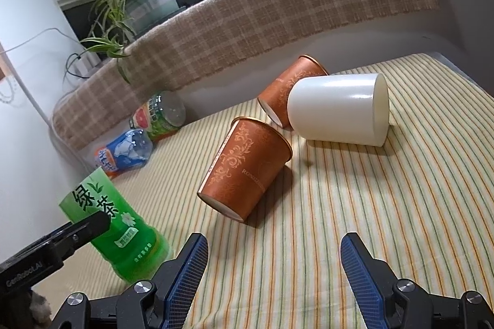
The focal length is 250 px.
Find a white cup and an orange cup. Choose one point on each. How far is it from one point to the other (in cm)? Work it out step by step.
White cup: at (343, 108), depth ≈ 21.4 cm
Orange cup: at (253, 153), depth ≈ 22.1 cm
Difference in the image plane ≈ 9.1 cm
Depth difference = 22.1 - 21.4 = 0.7 cm
Distance = √(difference in the image plane² + depth difference²) = √(9.1² + 0.7²) = 9.1 cm
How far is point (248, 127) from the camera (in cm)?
22.9
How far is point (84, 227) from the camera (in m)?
0.146
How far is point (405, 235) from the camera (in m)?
0.169
